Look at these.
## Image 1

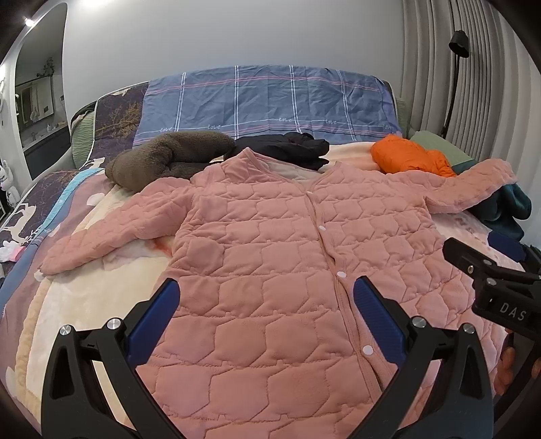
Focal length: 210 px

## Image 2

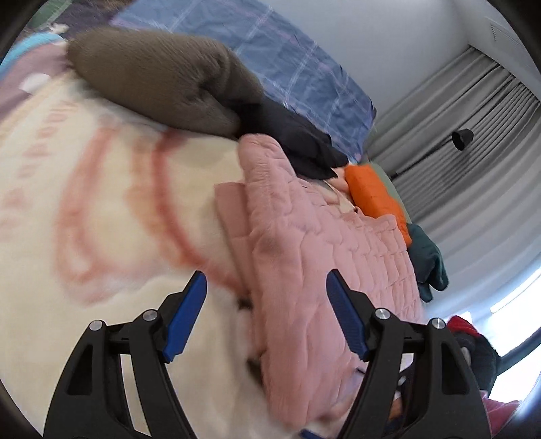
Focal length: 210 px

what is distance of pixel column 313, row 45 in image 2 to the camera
~30.4 in
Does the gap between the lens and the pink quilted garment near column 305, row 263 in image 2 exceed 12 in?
no
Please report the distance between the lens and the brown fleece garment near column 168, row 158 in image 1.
~15.9 in
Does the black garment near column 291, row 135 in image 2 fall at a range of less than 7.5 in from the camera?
no
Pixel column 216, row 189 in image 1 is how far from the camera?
~14.5 in
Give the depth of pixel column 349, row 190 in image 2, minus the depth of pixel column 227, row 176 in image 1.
12.3 in
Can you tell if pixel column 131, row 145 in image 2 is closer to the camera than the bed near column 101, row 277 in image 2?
no
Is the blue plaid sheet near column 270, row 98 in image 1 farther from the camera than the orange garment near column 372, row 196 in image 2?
yes
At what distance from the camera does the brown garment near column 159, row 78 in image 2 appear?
~6.5 in
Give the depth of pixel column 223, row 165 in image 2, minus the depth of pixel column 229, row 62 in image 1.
-27.2 in
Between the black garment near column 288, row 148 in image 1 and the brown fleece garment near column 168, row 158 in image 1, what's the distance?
~10.5 in
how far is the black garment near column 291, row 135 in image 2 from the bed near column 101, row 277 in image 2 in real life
~13.7 in
